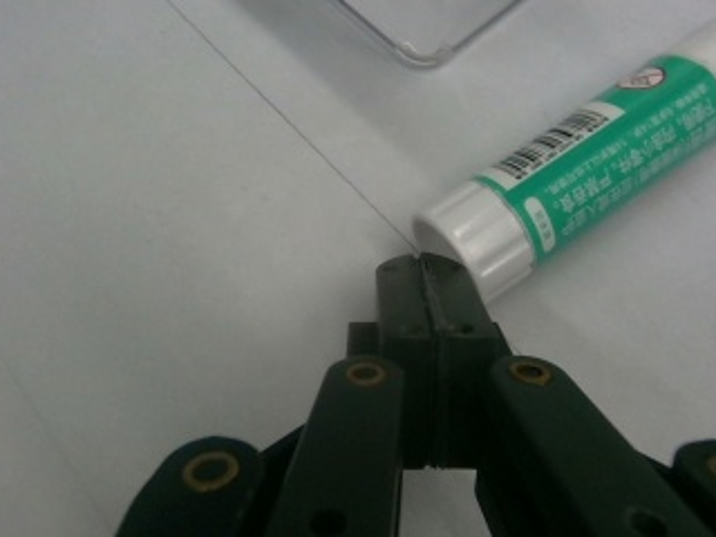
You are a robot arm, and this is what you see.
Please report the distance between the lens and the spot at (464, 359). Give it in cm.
About 7.5 cm.
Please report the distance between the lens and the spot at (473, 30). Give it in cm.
About 14.2 cm.
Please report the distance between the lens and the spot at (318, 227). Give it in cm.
About 12.4 cm.
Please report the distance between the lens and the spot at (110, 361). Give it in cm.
About 11.6 cm.
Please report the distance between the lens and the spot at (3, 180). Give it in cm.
About 13.3 cm.
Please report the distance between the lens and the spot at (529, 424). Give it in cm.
About 6.0 cm.
